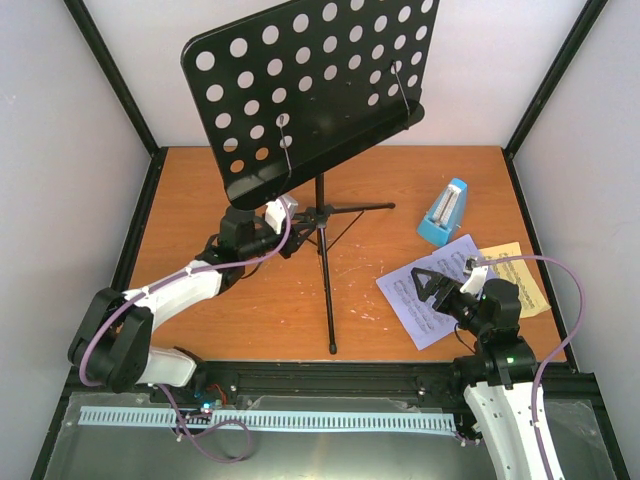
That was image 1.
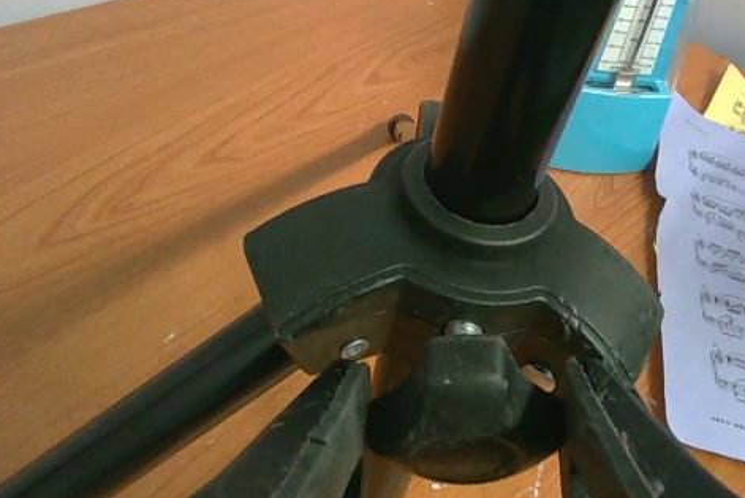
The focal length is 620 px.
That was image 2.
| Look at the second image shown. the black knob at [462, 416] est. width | 2.1 centimeters |
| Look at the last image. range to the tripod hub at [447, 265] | 9.0 centimeters |
